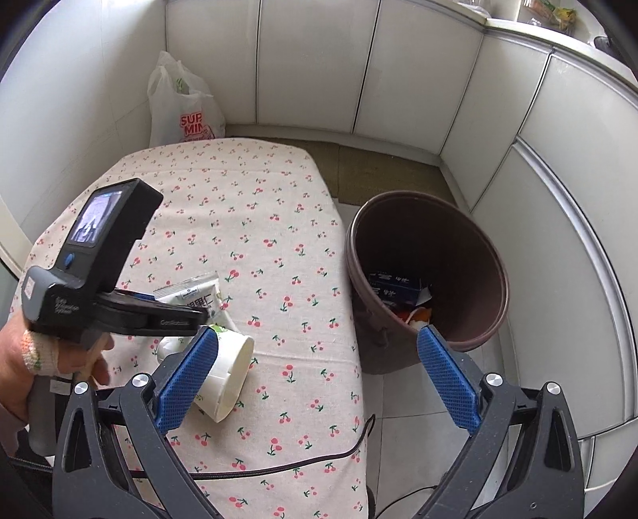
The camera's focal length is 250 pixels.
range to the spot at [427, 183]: 0.91 meters
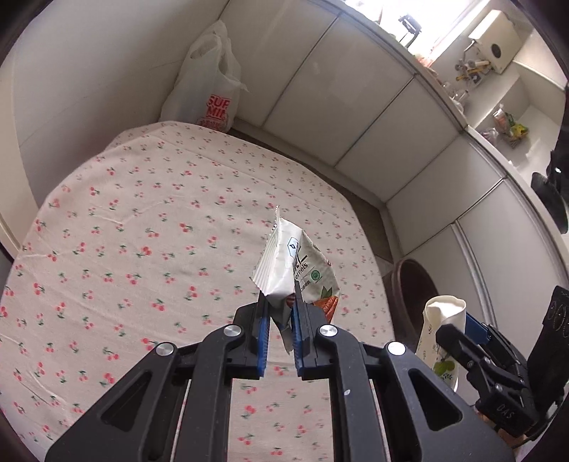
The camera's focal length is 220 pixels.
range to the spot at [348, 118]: 0.82 meters
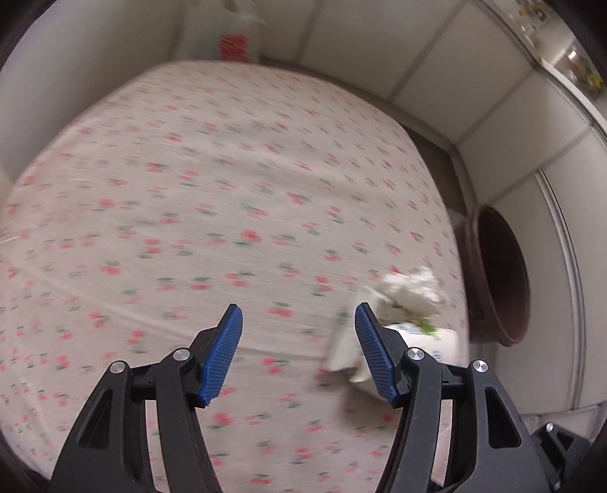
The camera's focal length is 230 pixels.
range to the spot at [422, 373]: 0.06 meters
